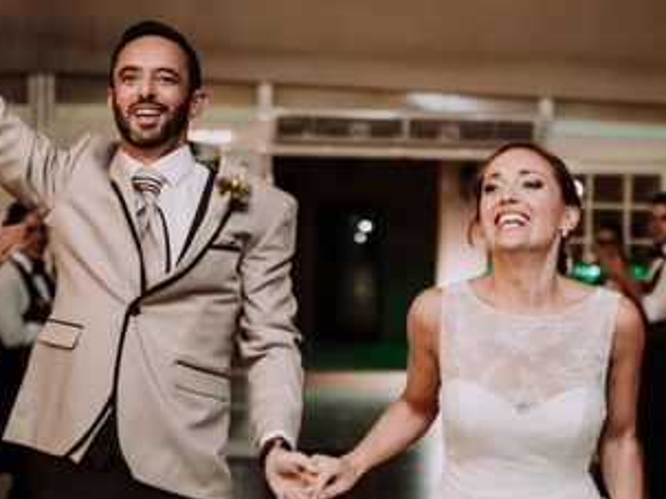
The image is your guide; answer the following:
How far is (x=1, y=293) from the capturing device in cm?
568

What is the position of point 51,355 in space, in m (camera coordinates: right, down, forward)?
(-0.56, 0.21, 2.78)

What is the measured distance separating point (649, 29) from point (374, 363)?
7.57 metres

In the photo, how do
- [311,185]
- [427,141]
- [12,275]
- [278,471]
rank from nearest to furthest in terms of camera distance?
[278,471] < [12,275] < [427,141] < [311,185]

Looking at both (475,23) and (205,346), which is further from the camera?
(475,23)

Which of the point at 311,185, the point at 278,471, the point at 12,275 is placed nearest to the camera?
the point at 278,471

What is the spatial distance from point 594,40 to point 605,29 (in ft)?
0.36

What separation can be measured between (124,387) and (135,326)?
0.12 meters

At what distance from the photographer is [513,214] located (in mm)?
2751

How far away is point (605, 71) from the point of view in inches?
377

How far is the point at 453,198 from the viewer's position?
14080 mm

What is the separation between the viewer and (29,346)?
18.6 ft

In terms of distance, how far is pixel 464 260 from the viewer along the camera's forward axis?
13.9 m

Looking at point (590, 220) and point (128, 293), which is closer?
point (128, 293)

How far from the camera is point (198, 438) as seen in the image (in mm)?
2759

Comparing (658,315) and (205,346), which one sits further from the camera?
(658,315)

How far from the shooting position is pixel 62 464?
9.03 feet

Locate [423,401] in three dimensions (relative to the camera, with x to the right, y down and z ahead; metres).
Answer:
(0.19, 0.32, 2.92)

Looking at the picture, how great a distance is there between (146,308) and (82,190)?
273mm

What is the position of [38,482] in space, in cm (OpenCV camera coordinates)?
(-59, 47, 278)

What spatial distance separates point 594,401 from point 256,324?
2.36ft

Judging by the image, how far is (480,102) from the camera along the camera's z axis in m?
9.70

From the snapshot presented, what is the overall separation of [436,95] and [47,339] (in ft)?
23.4
